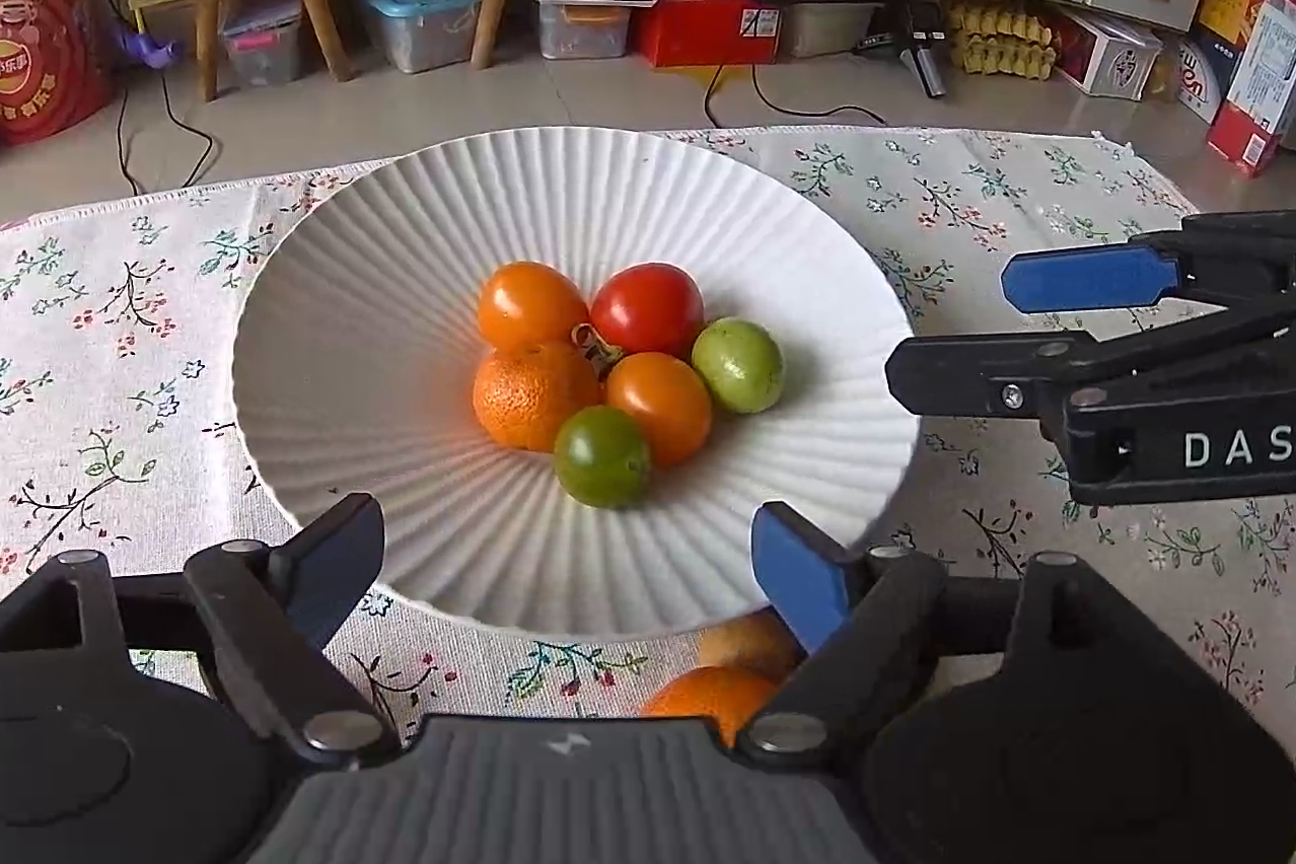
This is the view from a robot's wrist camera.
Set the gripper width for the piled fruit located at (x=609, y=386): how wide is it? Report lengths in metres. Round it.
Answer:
0.09 meters.
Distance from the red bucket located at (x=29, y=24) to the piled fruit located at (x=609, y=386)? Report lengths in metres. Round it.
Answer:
1.19 meters.
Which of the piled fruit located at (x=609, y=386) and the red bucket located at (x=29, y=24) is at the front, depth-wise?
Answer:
The piled fruit.
